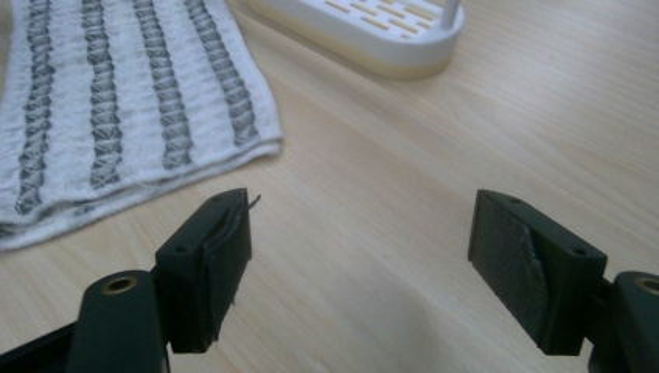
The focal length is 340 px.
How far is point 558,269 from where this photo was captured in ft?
0.22

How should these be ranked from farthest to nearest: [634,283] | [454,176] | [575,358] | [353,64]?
[353,64], [454,176], [575,358], [634,283]

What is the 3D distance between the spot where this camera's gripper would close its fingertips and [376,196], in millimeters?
50

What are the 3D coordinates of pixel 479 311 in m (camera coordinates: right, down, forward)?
(0.059, 0.049, 0.131)

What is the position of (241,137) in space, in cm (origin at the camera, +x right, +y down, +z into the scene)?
(-4.6, -2.6, 17.7)

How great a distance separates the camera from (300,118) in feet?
0.62

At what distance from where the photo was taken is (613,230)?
148mm

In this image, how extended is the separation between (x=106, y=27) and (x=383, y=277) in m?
0.25

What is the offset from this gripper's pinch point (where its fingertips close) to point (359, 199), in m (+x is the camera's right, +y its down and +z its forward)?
(0.006, 0.000, 0.047)

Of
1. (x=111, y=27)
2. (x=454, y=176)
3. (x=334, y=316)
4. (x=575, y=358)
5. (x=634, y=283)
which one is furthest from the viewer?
(x=111, y=27)

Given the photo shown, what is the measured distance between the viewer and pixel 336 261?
0.471ft

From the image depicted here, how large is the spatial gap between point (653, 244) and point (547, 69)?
116mm

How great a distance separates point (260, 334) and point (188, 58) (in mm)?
174

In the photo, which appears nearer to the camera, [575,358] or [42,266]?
[575,358]

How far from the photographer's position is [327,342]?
12.7 cm

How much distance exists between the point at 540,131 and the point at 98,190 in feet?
0.74

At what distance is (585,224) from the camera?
0.493ft

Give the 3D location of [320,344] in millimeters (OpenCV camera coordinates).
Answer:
(-3, 59, 127)

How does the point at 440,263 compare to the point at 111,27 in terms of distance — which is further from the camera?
the point at 111,27

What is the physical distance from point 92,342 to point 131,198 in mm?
126

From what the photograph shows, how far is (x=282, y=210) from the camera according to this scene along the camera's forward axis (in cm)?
15.7

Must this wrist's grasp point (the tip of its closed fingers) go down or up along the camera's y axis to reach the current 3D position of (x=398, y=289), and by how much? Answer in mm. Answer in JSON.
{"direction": "down", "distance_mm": 35}

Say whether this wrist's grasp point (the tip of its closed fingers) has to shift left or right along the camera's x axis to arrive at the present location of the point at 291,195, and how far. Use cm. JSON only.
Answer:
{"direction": "left", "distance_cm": 2.7}

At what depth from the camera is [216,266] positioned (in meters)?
0.07

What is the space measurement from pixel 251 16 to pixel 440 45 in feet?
0.45

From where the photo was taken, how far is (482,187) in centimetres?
16.2

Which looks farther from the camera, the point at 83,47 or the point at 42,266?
the point at 83,47
